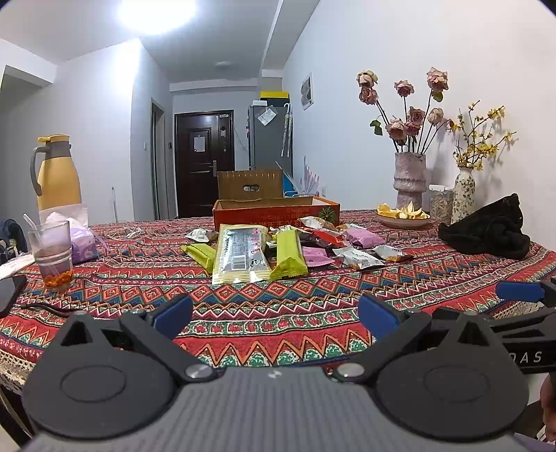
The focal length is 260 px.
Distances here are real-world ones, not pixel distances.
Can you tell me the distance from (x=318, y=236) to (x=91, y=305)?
381 mm

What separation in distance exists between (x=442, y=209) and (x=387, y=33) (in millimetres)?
932

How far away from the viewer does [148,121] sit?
301.0 centimetres

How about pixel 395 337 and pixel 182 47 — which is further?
pixel 182 47

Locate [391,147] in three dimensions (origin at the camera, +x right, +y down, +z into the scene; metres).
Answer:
(0.561, -0.412, 1.135)

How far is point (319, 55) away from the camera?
1.88 m

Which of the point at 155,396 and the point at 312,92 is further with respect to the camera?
the point at 312,92

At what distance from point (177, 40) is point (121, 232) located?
3.11 meters

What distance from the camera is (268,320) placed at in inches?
10.54

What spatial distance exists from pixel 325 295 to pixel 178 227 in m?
0.56

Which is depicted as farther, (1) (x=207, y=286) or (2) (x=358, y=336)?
(1) (x=207, y=286)

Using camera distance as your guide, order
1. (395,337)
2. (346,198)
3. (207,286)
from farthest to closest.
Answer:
(346,198), (207,286), (395,337)

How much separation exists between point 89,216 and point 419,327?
3.33m

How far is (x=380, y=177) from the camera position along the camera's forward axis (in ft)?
4.19

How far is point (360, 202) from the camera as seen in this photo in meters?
1.53

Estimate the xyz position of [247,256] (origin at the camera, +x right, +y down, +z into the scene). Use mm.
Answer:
(-44, 38, 402)

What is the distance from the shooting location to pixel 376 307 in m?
0.11

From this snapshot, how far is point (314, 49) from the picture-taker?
1.98 meters

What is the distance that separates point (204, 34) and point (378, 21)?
7.968 feet

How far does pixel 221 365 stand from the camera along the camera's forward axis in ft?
0.63

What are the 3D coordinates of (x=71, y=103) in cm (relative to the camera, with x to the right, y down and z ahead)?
(-250.9, -157.3, 213.3)

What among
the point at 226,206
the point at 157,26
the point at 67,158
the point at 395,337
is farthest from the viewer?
the point at 157,26

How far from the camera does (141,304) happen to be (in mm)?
290
